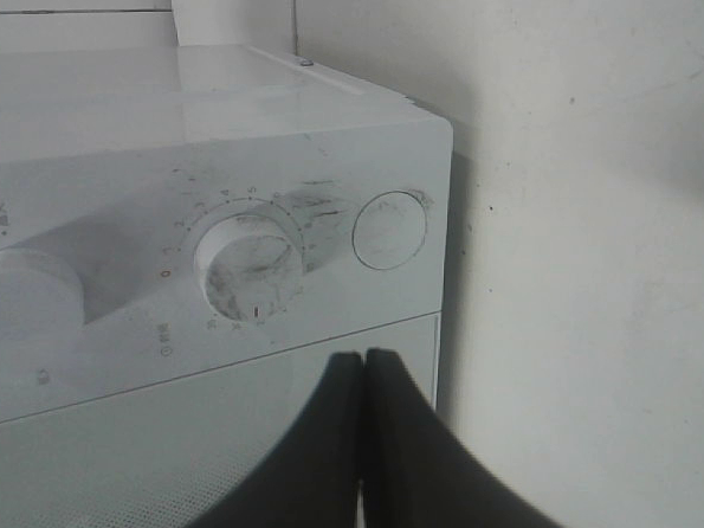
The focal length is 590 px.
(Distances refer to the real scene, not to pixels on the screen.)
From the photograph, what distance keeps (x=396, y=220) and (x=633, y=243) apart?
0.304ft

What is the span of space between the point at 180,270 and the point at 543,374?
0.151m

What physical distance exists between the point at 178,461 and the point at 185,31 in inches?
31.07

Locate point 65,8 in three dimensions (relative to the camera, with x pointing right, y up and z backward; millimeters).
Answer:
(-414, 369, -856)

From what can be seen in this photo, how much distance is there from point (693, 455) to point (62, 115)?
0.254 m

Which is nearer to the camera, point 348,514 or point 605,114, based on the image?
point 348,514

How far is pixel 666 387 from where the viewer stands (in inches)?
7.50

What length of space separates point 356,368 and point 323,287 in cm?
14.0

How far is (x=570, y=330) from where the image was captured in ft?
0.743

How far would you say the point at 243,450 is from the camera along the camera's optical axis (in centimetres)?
26.6

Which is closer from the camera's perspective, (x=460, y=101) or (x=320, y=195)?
(x=320, y=195)

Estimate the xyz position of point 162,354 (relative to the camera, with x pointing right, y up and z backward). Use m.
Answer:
(-0.072, -0.034, -0.229)

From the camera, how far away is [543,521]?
0.215ft

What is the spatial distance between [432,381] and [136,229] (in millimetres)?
164

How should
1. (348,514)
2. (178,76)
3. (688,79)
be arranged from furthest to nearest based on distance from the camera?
(178,76), (688,79), (348,514)

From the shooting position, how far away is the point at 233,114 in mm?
239

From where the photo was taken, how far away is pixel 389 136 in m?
0.232

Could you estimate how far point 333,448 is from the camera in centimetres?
8.2

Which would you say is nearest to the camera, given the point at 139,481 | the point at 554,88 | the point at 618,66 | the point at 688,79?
the point at 688,79

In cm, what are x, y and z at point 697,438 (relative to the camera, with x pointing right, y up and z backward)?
(10.6, -5.3, -18.3)

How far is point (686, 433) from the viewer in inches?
7.35

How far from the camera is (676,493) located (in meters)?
0.195

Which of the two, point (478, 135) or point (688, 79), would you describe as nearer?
point (688, 79)
